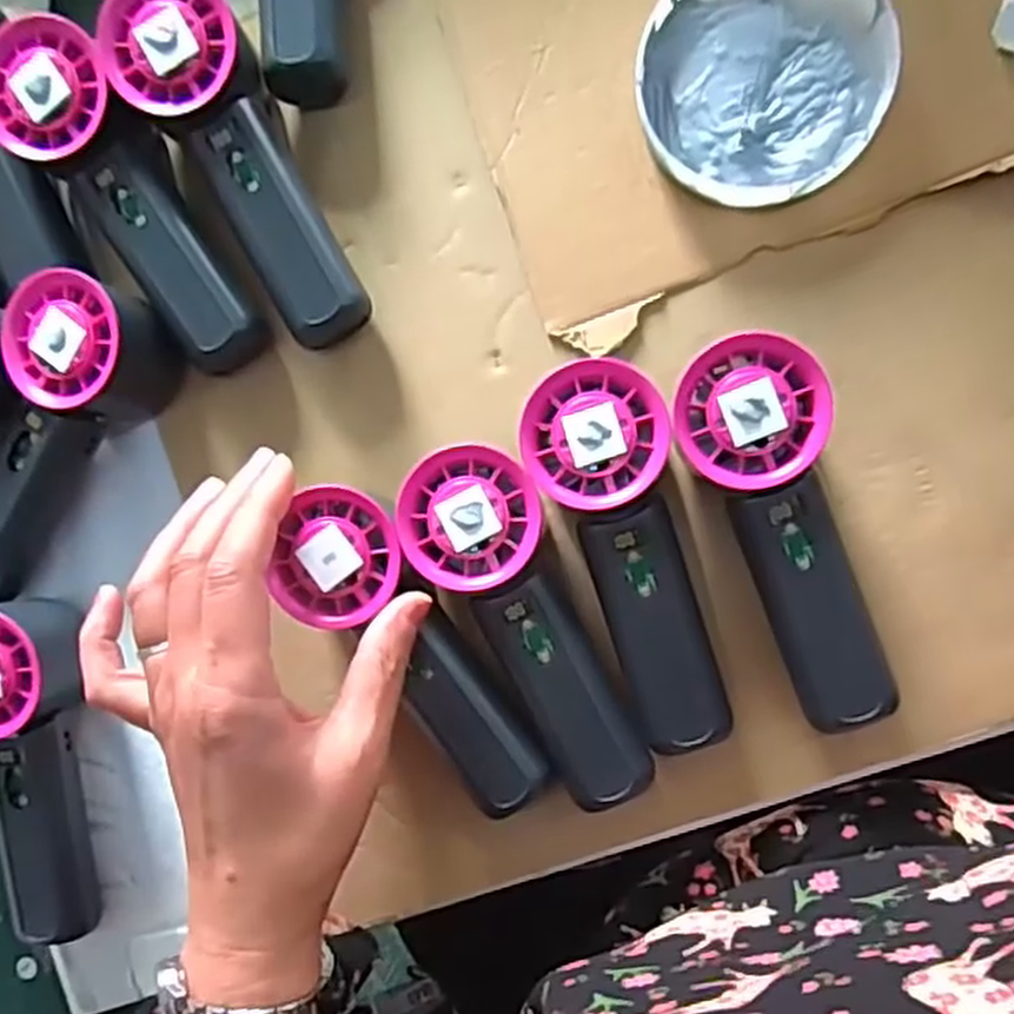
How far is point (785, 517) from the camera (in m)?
0.335
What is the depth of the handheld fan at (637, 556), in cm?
37.1
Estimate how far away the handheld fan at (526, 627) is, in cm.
37.8
